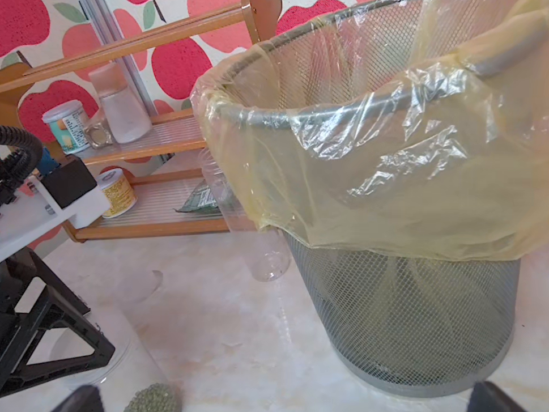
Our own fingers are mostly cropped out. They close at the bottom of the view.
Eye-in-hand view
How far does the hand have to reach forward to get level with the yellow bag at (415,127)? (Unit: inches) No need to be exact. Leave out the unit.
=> 4
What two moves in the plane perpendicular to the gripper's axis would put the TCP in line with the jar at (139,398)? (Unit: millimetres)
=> left: 131, down: 228
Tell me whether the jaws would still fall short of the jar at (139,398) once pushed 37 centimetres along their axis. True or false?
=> false
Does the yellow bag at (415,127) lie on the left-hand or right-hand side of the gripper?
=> right
